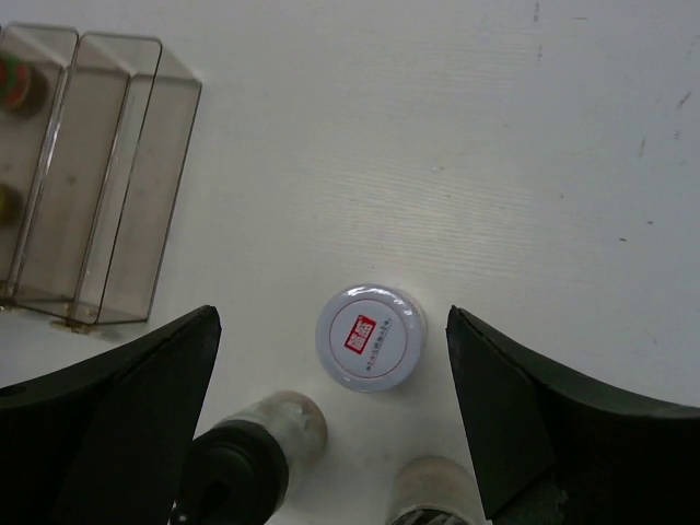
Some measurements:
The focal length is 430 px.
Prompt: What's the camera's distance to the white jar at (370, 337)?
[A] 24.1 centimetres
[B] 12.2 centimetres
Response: A

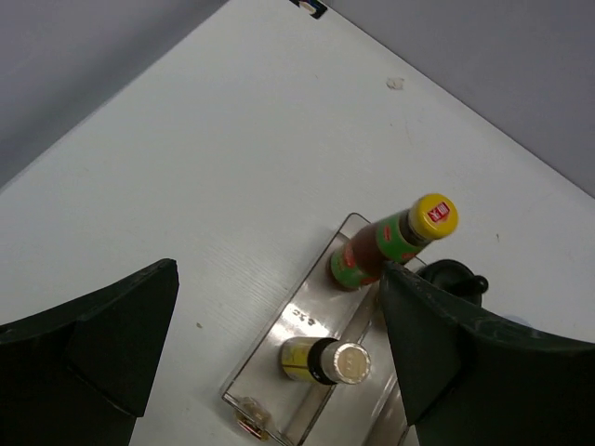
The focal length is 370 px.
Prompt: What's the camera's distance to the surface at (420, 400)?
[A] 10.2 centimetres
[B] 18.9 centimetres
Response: A

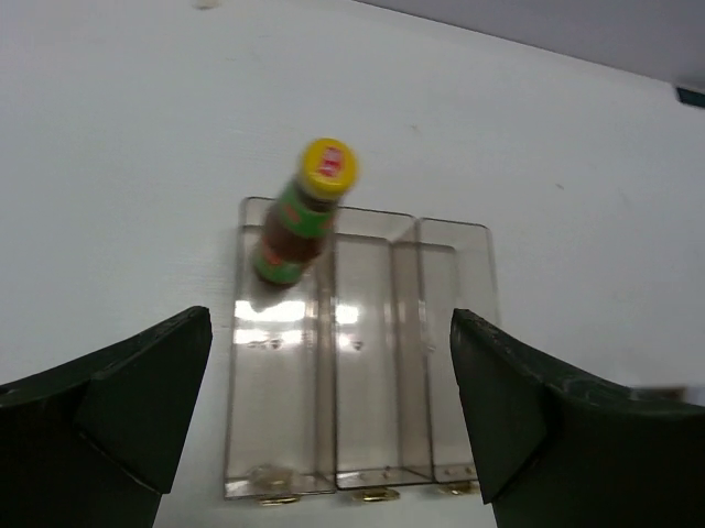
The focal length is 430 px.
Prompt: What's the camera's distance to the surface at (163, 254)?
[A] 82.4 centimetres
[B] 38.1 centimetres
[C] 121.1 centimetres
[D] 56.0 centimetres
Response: B

